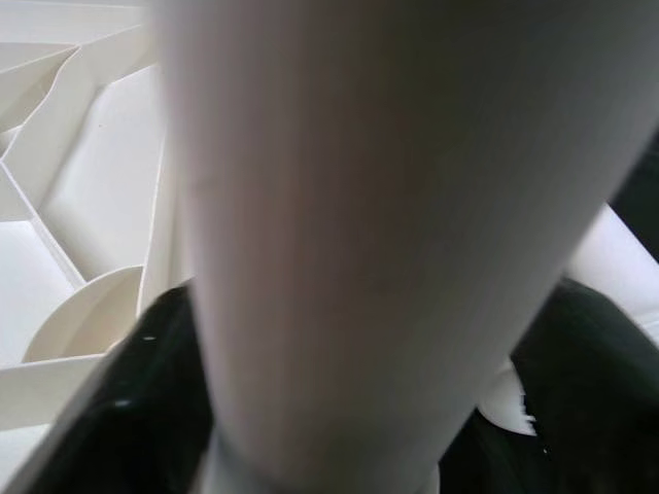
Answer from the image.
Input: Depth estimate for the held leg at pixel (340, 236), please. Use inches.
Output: 2.1
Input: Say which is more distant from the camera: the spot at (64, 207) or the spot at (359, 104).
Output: spot at (64, 207)
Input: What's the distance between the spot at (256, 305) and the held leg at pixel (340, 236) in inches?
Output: 0.7
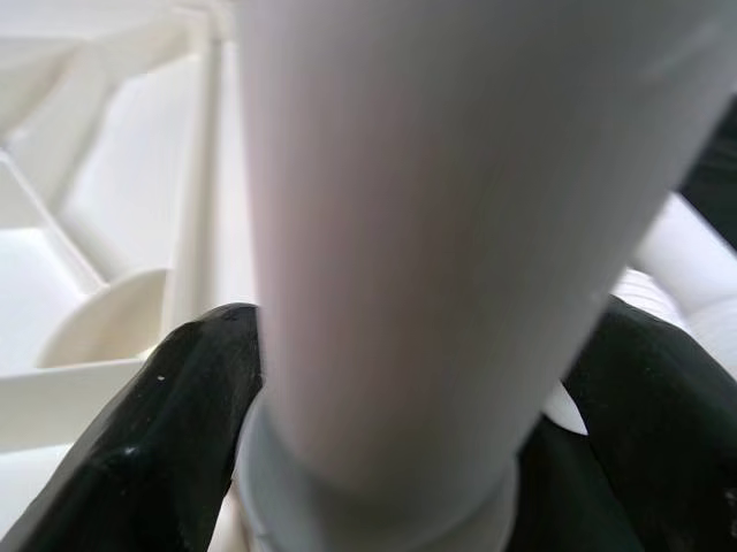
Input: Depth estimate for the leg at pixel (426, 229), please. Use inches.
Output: 2.0
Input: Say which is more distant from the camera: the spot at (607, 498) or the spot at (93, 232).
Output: spot at (93, 232)
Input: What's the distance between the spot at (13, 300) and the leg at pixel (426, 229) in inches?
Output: 5.4
